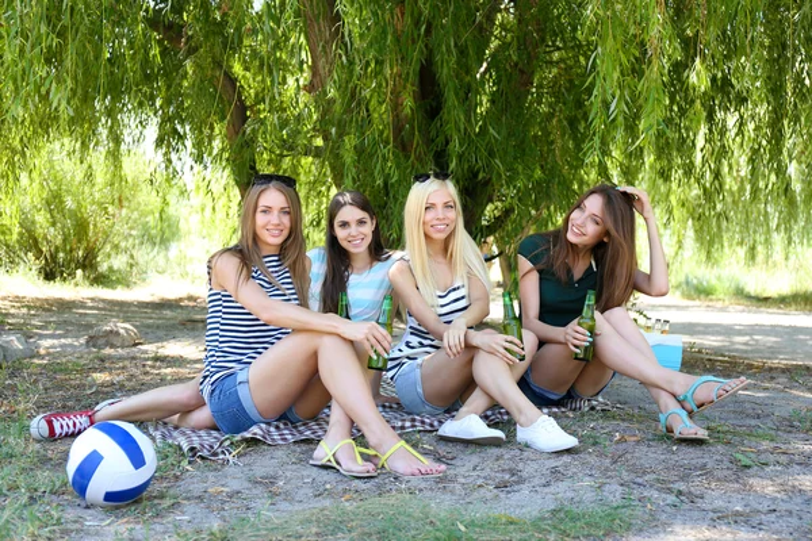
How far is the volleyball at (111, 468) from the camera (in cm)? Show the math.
Endpoints: (66, 464), (157, 464)
True size ≈ 26.2 cm
Size in pixels = 157 - 66 = 91 px
Focal length ≈ 910 px
Distance = focal length × true size / size in pixels = 910 × 26.2 / 91 = 262.0 cm
